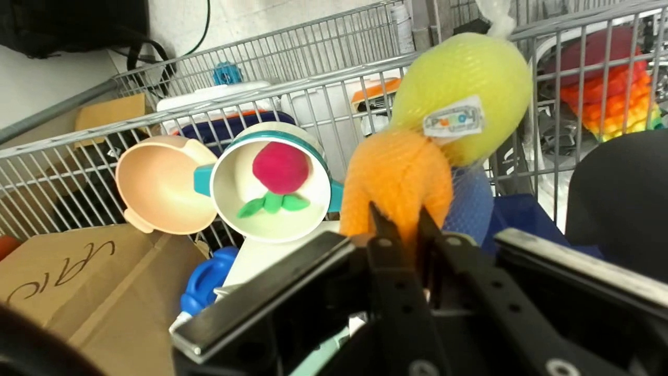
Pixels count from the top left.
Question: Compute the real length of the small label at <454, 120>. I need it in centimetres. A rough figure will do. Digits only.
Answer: 3

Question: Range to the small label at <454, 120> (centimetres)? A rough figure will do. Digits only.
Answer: 17

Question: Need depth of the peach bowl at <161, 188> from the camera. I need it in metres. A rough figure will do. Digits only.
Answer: 0.48

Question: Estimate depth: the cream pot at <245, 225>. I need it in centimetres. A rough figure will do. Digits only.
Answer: 43

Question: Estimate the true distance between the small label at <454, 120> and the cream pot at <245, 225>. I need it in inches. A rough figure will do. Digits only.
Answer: 12

